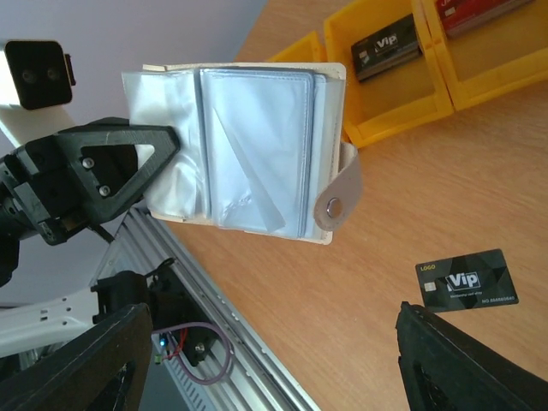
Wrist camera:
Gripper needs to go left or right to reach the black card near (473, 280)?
Right.
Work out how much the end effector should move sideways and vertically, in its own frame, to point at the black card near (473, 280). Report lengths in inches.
8.0 inches to the right and 5.8 inches down.
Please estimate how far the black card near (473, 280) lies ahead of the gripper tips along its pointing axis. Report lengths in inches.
8.0 inches.
